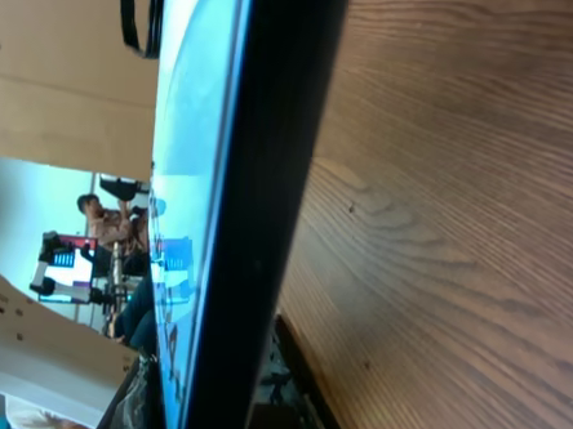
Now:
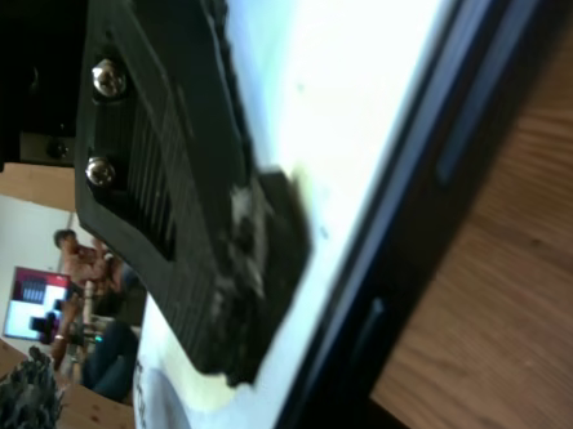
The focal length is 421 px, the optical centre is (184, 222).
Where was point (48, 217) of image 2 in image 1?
[70, 183]
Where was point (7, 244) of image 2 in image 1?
[32, 212]
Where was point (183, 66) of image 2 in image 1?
moved
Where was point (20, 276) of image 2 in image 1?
[48, 242]
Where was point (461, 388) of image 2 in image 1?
[531, 330]
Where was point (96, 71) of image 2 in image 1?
out of view
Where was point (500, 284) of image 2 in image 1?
out of view
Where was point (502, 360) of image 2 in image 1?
out of view
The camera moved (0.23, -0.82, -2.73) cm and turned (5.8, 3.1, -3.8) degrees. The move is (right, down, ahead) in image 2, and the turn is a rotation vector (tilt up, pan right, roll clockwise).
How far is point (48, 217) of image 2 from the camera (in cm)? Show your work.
In image 1: (70, 183)
Lens distortion: small
With the camera's turn undone = (70, 183) rotated by (-5.8, -3.1, 3.8) degrees = (47, 217)
Parallax in x = 47 - 48 = -1 px, too small to triangulate
Estimated depth ≈ 371.0 cm
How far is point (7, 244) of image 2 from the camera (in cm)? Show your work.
In image 1: (32, 212)
Lens distortion: small
With the camera's turn undone = (32, 212) rotated by (-5.8, -3.1, 3.8) degrees = (5, 244)
Parallax in x = 5 - 7 = -2 px, too small to triangulate
Estimated depth ≈ 368.2 cm
